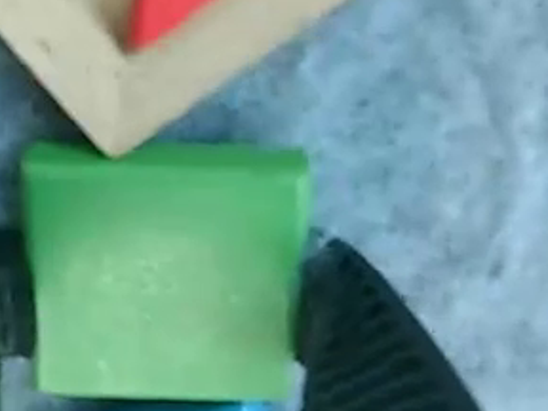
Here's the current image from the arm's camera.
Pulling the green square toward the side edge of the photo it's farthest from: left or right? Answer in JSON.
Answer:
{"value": "right"}
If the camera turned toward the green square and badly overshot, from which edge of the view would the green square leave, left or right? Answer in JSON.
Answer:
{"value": "right"}
